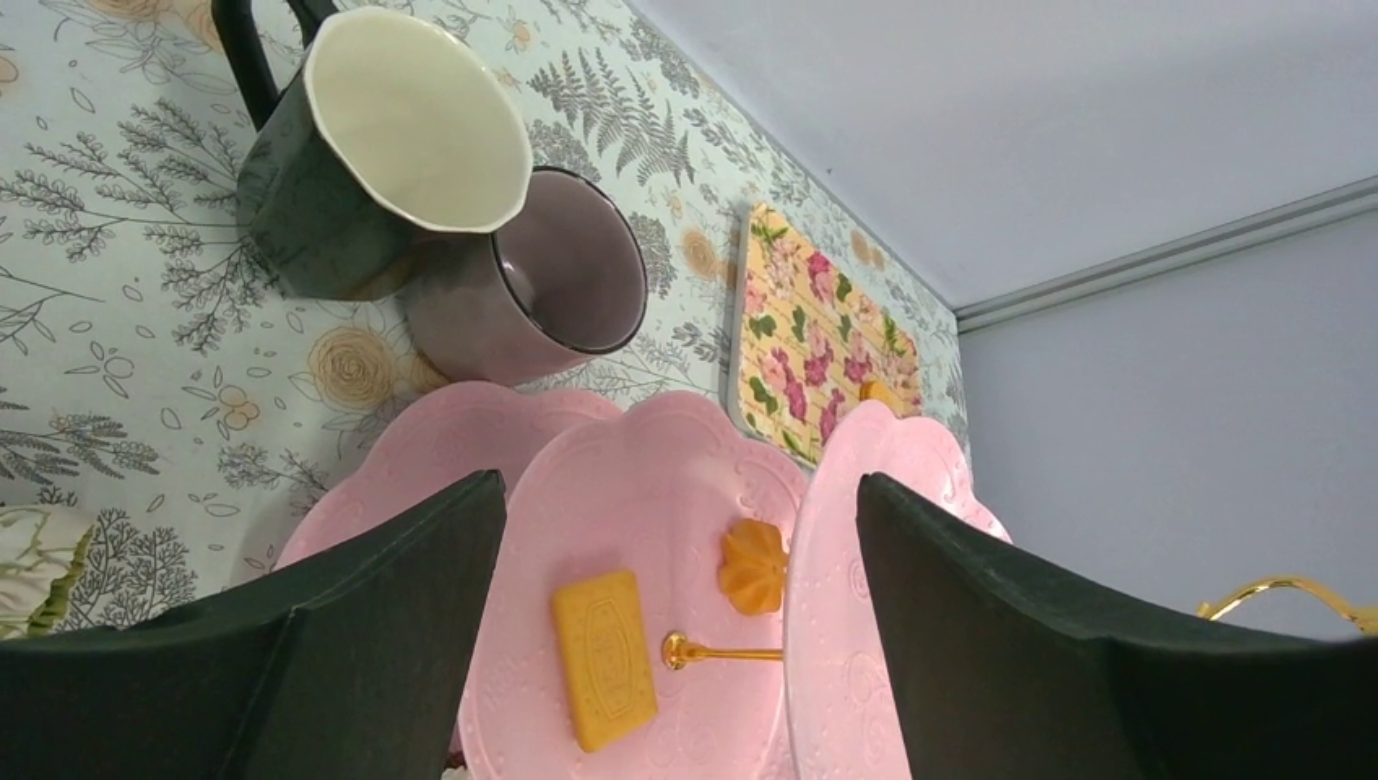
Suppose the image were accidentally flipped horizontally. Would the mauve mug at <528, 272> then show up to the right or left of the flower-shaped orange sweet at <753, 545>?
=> Right
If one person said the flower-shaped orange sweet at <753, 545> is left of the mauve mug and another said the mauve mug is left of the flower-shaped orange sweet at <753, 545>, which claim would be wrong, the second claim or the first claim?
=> The first claim
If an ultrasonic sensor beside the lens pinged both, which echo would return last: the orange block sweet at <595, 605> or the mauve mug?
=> The mauve mug
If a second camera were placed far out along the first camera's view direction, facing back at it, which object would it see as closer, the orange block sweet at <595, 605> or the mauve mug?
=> The mauve mug
